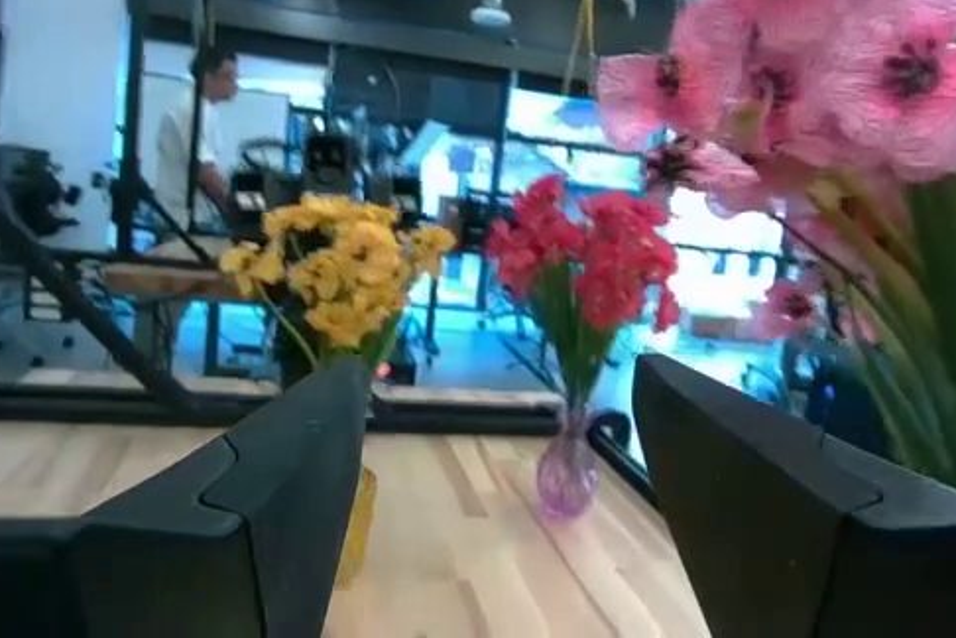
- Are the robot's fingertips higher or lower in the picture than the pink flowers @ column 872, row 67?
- lower
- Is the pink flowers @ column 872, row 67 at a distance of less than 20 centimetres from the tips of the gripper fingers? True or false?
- true
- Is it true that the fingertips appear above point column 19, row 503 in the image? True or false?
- true
